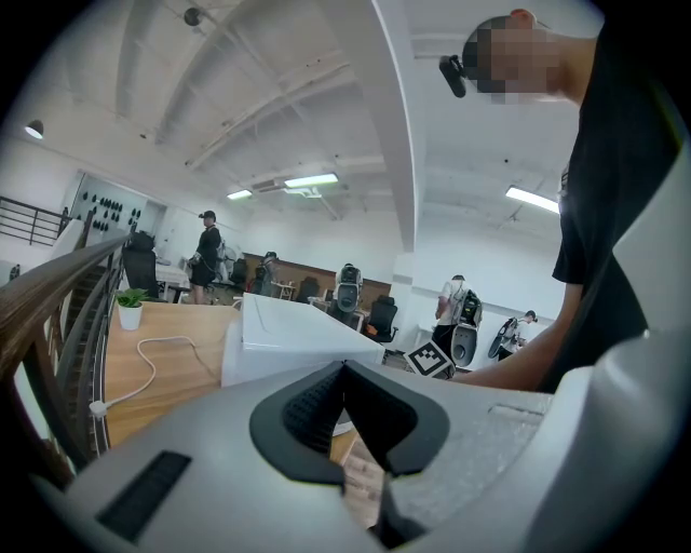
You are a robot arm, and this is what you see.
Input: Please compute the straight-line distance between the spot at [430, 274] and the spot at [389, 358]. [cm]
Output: Approx. 182.1 cm.
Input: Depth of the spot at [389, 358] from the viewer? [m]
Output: Approx. 2.888 m.
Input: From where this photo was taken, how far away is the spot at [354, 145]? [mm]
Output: Approx. 2292 mm.
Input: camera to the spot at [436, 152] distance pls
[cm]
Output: Approx. 191.3 cm.
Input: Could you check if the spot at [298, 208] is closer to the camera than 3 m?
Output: No.
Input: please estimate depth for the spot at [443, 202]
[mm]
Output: Approx. 2932 mm.
